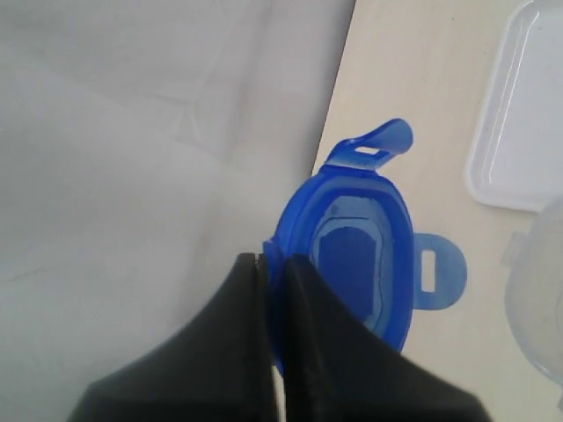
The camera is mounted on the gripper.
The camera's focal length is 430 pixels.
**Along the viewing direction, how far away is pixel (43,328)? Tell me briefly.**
That's 37.7cm.

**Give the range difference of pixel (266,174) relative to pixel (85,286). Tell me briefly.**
12.1cm farther.

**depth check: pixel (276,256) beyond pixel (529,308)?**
no

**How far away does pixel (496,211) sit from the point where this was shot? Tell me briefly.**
Around 34.9cm.

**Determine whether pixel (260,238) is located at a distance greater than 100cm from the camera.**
no

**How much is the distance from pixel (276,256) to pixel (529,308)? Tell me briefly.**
approx 27.2cm

